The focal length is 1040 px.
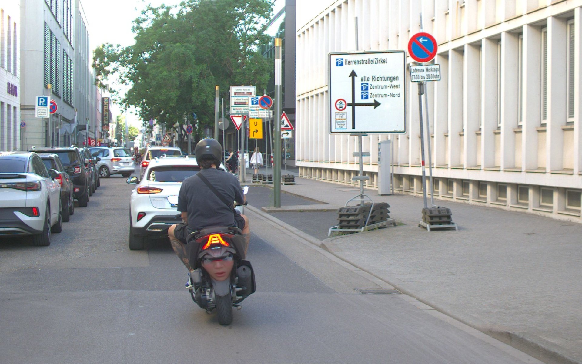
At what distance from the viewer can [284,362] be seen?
793 centimetres

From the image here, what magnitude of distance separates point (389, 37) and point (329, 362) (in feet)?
88.6

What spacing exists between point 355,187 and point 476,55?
12651mm

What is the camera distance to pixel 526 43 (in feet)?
73.7

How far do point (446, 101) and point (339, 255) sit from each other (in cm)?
1198

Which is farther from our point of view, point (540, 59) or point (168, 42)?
point (168, 42)

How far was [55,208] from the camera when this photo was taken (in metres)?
17.2

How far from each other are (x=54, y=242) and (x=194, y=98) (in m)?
54.1

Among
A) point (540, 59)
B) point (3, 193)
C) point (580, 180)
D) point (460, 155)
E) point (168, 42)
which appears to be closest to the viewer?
point (3, 193)

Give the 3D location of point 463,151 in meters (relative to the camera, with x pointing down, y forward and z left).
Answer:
(-0.67, 26.40, -4.43)

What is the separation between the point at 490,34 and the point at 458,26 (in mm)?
2863

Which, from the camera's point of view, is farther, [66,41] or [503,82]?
[66,41]

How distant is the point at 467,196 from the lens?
26395 millimetres

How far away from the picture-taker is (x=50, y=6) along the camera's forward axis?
6487 centimetres

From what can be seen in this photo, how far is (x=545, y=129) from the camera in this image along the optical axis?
2123cm

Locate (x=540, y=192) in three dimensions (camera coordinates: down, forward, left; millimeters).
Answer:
(279, 21328, -5172)

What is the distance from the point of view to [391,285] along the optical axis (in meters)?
13.0

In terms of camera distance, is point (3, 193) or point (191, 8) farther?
point (191, 8)

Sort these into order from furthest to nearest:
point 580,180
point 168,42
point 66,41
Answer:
point 66,41
point 168,42
point 580,180

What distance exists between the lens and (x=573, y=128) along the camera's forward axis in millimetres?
19832

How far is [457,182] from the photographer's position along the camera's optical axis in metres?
27.7

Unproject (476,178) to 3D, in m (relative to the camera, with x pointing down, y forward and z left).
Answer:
(0.01, 25.04, -4.51)

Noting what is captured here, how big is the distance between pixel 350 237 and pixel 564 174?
14.9 feet
